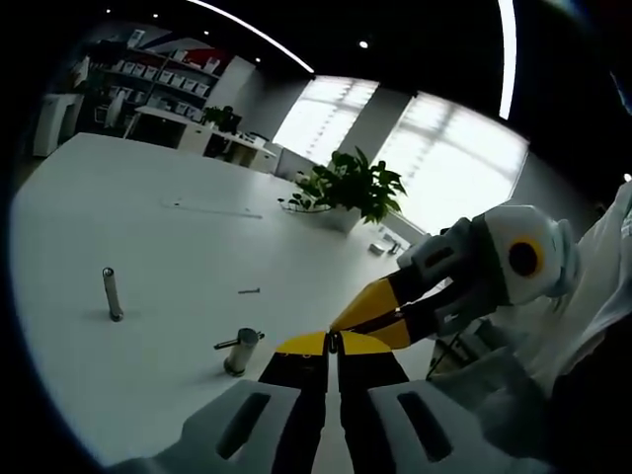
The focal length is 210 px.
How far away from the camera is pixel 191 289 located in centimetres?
23.0

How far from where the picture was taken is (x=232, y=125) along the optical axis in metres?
2.933

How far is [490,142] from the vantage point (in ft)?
5.870

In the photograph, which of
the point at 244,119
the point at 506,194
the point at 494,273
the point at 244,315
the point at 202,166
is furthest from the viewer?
the point at 244,119

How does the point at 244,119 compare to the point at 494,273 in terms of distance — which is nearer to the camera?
the point at 494,273

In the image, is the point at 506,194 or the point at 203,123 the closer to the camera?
the point at 506,194

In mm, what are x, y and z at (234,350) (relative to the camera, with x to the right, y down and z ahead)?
(-87, 100, 159)

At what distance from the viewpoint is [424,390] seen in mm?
51

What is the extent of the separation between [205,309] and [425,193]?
252.4cm

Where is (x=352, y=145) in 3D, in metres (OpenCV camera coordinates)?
(0.320, -1.376, 2.781)

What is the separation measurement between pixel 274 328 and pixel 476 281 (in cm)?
24.7

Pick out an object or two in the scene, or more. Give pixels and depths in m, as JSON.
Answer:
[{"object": "loose cotter pin", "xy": [249, 290], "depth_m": 0.300}]

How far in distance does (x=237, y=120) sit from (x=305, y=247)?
3582 millimetres

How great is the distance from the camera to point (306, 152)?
3.364 metres

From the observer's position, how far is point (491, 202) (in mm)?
1840

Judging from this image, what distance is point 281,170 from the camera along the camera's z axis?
1604 mm

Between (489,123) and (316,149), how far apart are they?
2.700 metres

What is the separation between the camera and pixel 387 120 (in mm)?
2503
